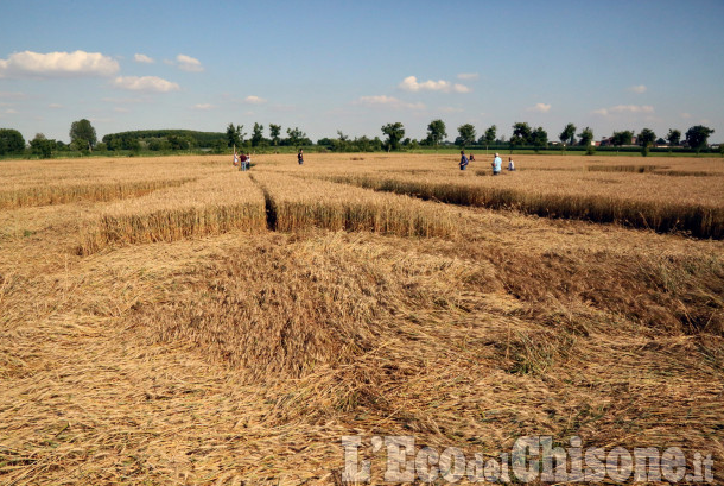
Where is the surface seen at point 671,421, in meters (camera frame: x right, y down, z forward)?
(2.59, 1.49, 3.08)

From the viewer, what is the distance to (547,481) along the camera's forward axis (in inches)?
103

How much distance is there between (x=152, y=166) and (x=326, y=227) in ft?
95.1

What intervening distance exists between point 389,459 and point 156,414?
221 centimetres

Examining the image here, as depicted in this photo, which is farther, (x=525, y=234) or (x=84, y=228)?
(x=525, y=234)

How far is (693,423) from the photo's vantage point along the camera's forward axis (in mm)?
3058

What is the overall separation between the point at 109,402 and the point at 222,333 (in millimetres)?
1507

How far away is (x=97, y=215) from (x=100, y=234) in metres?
0.60

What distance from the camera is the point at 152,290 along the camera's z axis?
6.26m

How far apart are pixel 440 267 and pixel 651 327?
3.17 metres

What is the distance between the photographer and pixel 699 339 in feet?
15.6

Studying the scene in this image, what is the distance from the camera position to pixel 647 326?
5.14 meters

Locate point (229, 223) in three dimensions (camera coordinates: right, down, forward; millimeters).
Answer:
(-3724, -535, 10209)

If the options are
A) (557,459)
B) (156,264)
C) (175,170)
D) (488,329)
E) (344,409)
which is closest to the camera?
(557,459)

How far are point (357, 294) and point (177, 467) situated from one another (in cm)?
330

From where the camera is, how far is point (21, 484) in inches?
105

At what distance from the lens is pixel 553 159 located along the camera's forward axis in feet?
160

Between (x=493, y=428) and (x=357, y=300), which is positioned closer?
(x=493, y=428)

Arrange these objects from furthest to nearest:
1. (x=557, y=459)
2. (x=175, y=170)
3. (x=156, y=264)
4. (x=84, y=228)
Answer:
(x=175, y=170) > (x=84, y=228) > (x=156, y=264) > (x=557, y=459)

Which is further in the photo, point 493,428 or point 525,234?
point 525,234

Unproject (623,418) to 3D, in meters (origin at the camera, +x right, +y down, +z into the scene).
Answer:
(2.24, 1.51, 3.15)

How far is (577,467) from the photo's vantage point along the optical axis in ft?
8.79

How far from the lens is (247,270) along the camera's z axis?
275 inches
